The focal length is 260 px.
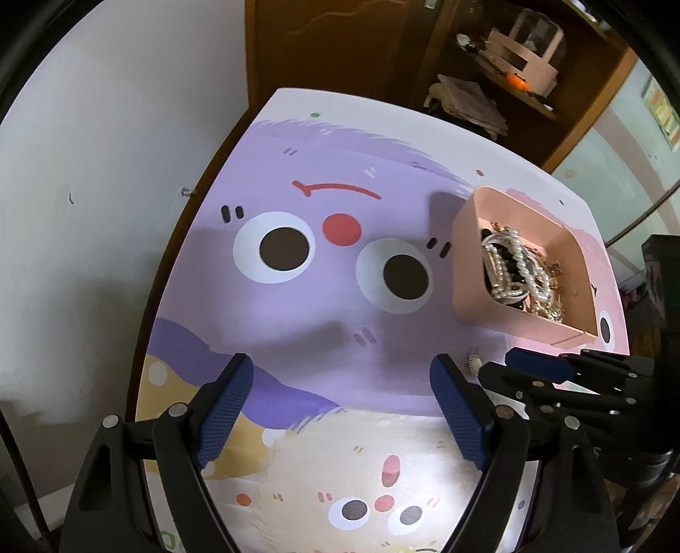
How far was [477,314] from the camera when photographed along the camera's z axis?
183 mm

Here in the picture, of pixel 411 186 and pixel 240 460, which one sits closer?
pixel 240 460

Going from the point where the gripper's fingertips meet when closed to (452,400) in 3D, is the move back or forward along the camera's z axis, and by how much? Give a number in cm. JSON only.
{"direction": "back", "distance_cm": 4.3}

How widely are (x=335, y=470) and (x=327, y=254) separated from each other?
161 millimetres

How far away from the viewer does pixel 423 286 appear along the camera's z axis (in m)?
0.208

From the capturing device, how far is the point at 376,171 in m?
0.253

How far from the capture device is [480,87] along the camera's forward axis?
0.840 metres

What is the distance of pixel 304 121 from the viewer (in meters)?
0.274

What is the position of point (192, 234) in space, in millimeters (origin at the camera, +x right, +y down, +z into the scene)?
(-125, -47, 197)

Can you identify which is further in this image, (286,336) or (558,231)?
(558,231)

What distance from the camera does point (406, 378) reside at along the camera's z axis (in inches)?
6.98

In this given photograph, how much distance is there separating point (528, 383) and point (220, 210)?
0.266m

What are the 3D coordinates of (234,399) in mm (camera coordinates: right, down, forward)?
(-41, 43, 90)

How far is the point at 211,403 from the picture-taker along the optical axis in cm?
7.6

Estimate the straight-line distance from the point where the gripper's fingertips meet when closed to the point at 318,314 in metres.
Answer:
0.060

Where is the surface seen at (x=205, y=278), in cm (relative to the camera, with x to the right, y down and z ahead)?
(-10.3, -0.8, 18.4)

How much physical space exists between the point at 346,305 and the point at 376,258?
0.160ft

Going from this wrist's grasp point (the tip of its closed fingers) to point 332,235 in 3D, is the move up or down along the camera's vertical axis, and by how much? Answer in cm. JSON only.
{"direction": "up", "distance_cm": 7.9}

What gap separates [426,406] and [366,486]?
0.073 m

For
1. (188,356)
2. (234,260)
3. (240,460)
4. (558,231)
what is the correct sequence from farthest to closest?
(558,231) > (234,260) > (188,356) > (240,460)

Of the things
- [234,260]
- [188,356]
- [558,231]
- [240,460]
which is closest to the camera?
[240,460]

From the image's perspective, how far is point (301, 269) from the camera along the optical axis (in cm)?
19.8

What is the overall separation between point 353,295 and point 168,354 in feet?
0.480

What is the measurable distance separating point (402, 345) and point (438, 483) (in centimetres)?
11.6

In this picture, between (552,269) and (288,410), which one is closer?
(288,410)

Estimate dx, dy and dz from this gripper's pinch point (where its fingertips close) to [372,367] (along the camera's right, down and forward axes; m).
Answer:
(0.024, 0.021, 0.047)

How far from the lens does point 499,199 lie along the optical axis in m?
0.218
